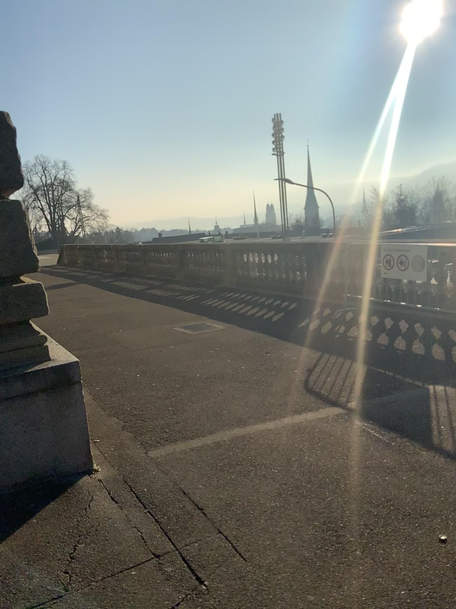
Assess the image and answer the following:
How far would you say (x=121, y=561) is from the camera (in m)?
2.30

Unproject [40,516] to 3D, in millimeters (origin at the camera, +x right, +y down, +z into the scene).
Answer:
(-999, 1168, 2682)

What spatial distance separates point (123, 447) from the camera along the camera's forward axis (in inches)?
136

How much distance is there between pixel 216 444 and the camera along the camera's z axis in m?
3.41

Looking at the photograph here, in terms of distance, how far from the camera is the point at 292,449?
10.8ft

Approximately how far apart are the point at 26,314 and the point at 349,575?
224 centimetres

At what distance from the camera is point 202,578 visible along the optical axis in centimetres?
215

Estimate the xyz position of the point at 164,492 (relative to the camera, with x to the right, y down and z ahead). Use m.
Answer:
(-0.36, 1.11, 2.85)

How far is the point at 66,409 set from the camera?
308 cm

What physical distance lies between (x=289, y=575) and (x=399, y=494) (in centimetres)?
88

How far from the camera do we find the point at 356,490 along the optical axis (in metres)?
2.78

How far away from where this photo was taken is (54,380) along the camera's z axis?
3016mm

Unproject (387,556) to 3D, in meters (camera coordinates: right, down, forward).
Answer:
(0.72, 1.16, 2.24)

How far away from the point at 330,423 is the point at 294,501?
1.04 meters

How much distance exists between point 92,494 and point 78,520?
0.26 metres

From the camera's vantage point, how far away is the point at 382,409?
4004mm
